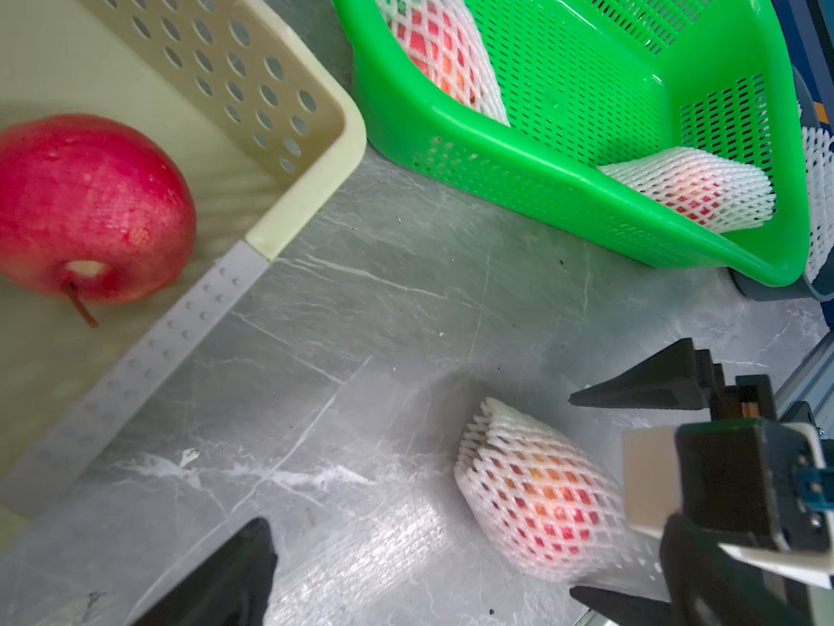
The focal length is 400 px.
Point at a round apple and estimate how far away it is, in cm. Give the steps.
Position in the image: (76, 205)
Endpoints: (62, 294), (95, 116)
Span in the image = √((95 - 62)² + (294 - 116)²) = 181 px
Actual span ≈ 5.9 cm
Distance from the camera = focal length · actual span / span in the image = 400 · 5.9 / 181 = 13.0 cm
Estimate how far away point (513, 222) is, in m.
0.291
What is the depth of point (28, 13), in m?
0.167
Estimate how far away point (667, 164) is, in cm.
30.2
